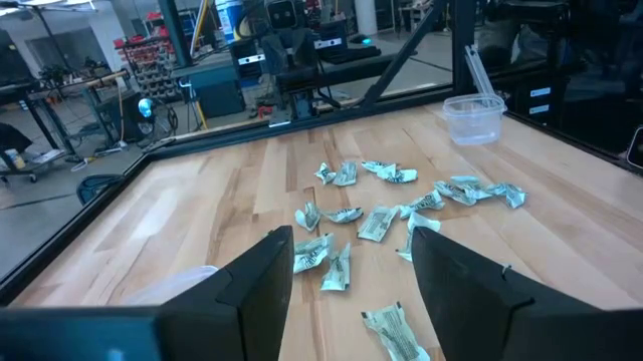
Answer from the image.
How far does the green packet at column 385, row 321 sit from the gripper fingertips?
About 16.9 centimeters.
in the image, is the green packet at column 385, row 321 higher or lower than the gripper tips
Lower.
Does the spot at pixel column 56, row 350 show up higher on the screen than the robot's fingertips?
No.
